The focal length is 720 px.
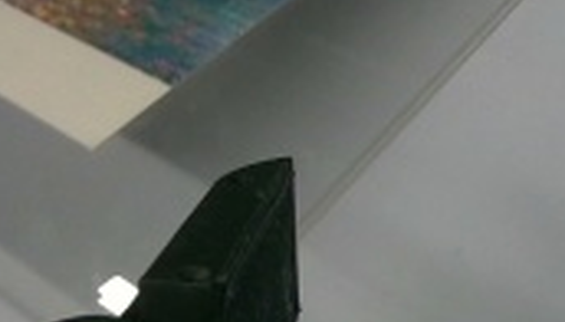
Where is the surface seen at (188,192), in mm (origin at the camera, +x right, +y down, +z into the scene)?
(-26, 9, 216)

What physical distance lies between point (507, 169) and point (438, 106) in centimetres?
3.0

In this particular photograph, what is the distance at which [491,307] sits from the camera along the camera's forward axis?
17.0 centimetres

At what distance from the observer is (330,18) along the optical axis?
0.24 meters

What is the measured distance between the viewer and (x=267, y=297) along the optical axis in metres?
0.08

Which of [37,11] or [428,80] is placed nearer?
[37,11]

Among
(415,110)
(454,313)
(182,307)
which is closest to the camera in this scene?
(182,307)

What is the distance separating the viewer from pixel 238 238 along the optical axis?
0.259 feet

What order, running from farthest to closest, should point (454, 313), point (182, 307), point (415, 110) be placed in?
point (415, 110)
point (454, 313)
point (182, 307)

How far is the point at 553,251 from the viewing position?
174 millimetres

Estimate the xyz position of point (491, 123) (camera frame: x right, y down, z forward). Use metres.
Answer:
(0.061, -0.011, 0.201)

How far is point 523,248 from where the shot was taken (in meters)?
0.18

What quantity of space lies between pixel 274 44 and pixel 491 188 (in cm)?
9.1

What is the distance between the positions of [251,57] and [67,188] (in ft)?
0.23

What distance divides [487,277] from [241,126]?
9.0cm

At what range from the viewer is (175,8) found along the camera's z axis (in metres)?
0.18

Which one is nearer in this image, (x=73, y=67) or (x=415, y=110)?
(x=73, y=67)

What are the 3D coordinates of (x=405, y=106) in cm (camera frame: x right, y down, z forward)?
(3.7, -1.6, 21.2)

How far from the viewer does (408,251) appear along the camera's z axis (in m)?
0.18

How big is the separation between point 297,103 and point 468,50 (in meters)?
0.06

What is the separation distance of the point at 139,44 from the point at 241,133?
2.19 inches

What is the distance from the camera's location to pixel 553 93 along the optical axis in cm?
20.1

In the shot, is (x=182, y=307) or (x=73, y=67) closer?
(x=182, y=307)
